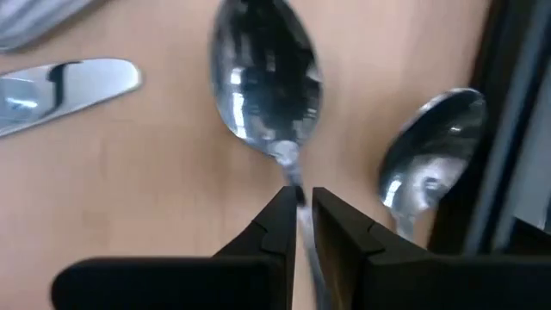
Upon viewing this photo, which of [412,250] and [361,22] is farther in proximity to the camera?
[361,22]

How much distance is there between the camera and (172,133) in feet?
0.37

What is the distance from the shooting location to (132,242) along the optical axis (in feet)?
0.40

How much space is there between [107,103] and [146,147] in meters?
0.02

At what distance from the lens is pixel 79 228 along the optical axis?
0.12 meters

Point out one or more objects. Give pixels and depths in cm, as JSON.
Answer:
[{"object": "spoon", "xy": [264, 82], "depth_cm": 9.7}]

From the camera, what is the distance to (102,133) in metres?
0.11

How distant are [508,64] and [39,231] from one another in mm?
201

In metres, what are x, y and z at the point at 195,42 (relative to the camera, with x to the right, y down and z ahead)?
(-0.029, -0.042, 0.105)

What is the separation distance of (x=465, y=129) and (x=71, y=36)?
0.15m

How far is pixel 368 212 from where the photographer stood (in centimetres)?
13.2

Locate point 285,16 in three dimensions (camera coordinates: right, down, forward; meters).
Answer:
(0.004, -0.046, 0.093)

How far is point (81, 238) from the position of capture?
0.384ft

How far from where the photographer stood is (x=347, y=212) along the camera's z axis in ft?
0.27

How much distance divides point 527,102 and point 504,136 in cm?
1.6

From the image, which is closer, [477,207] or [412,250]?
[412,250]

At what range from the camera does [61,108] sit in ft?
0.34

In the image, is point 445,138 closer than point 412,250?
No
